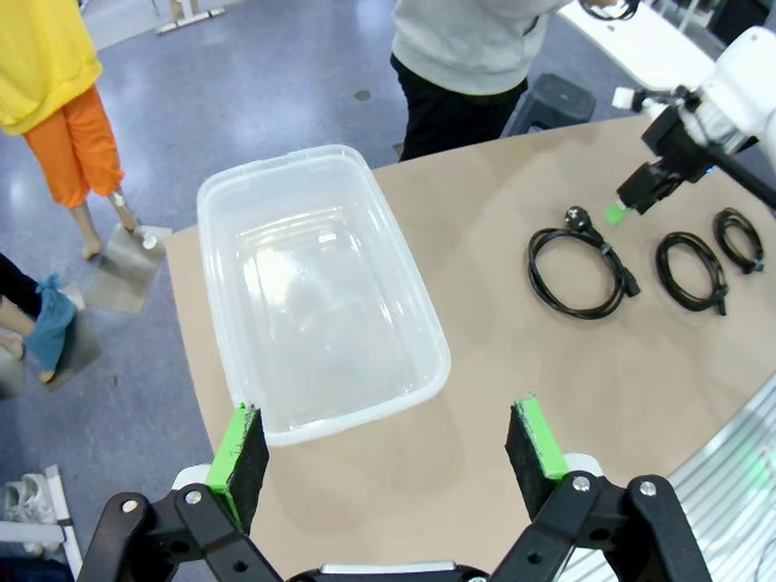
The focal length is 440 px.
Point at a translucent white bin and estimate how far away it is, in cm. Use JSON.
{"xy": [332, 344], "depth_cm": 52.7}
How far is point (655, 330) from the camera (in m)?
0.575
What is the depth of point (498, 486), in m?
0.469
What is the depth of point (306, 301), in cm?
55.1
